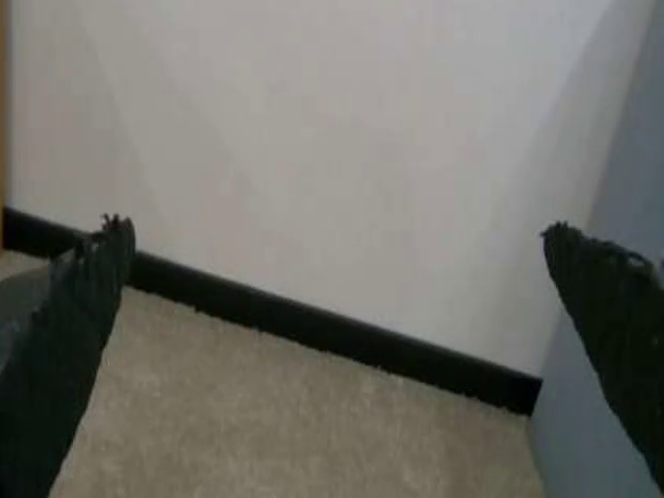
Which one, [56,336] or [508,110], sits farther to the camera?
[508,110]

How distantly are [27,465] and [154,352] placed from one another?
0.64m

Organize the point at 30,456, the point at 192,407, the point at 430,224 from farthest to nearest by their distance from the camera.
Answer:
the point at 430,224
the point at 192,407
the point at 30,456

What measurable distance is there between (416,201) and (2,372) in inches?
26.72

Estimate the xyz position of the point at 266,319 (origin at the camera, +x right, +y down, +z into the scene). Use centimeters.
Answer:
(-10.0, 8.0, 78.0)

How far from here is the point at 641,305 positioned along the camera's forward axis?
10.3cm

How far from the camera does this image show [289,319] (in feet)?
2.55

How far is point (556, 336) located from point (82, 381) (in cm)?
73.2

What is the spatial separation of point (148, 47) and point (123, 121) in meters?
0.09

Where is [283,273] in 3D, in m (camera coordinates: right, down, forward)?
(-0.074, 0.028, 0.770)

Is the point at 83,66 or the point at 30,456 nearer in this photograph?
the point at 30,456

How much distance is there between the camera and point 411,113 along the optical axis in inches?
27.47

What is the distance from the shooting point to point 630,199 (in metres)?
0.60

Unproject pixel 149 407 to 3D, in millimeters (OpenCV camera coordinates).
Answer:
(-218, 142, 606)

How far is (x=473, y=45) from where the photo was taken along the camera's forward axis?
0.67 metres

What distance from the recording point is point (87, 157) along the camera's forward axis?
74.4 cm

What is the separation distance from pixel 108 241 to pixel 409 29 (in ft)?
2.03

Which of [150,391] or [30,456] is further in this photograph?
[150,391]

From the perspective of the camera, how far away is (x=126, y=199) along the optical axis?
2.484 feet

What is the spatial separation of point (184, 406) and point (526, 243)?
48.6 cm

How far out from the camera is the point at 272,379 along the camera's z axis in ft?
2.32

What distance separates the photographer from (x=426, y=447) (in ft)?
2.25

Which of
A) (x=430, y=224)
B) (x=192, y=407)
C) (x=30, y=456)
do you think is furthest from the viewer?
(x=430, y=224)
